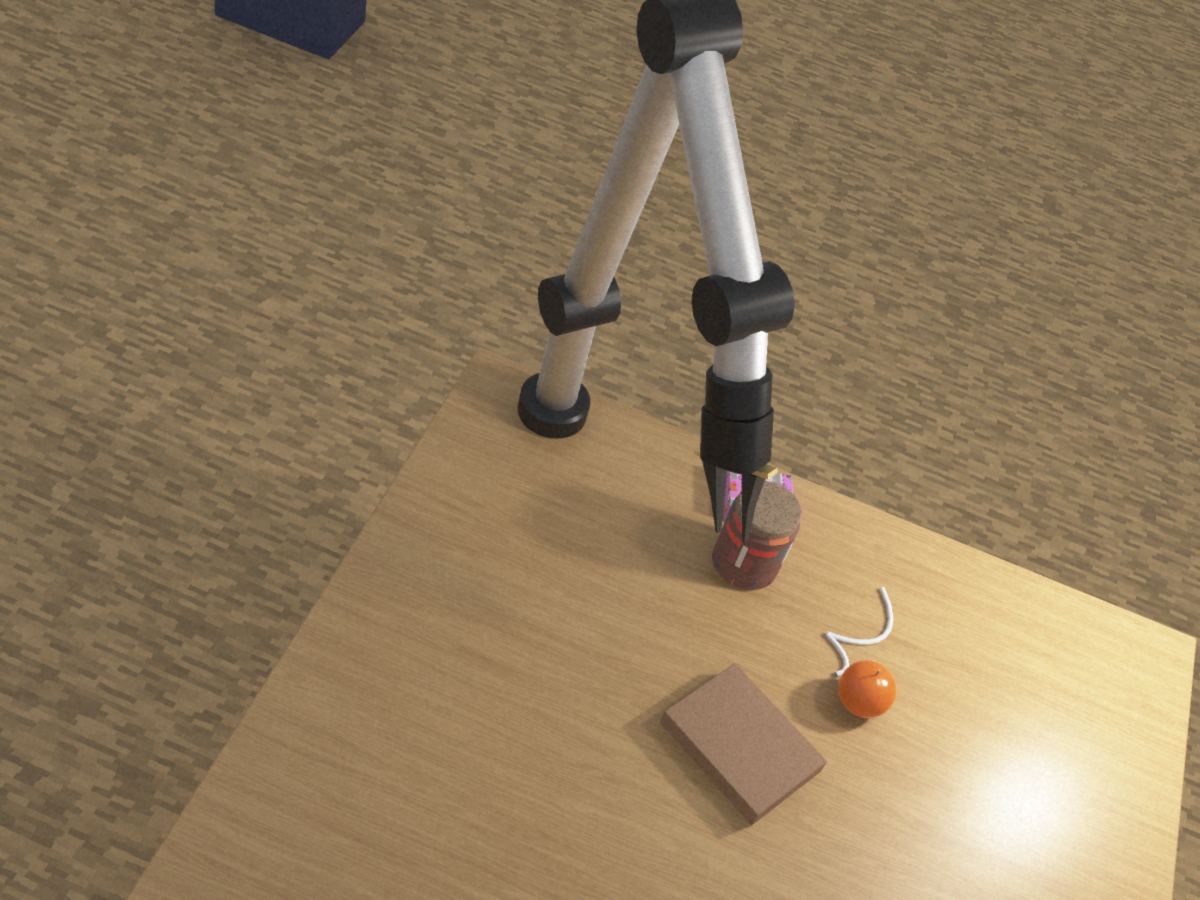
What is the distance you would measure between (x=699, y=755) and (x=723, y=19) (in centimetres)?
73.7

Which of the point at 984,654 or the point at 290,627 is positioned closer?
the point at 984,654

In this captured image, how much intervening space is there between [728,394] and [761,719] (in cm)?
38.0

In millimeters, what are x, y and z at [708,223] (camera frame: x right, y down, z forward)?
(100, -210, 1324)

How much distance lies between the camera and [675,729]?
1.512 meters

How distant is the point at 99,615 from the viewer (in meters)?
2.196

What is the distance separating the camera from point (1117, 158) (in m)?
3.527

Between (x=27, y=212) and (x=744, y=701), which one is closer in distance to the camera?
(x=744, y=701)

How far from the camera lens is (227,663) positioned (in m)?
2.184

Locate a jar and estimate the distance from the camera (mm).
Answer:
(763,542), 1595 mm

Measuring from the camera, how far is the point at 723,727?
1.514m

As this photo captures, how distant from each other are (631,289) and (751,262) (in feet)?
5.163

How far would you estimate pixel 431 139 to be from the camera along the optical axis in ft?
10.103

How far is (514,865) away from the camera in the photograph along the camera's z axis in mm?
1399

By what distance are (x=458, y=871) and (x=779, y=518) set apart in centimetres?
51.8

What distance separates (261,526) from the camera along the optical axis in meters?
2.357

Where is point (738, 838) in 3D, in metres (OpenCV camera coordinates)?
(0.142, 0.397, 1.462)

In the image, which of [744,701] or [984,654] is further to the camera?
[984,654]
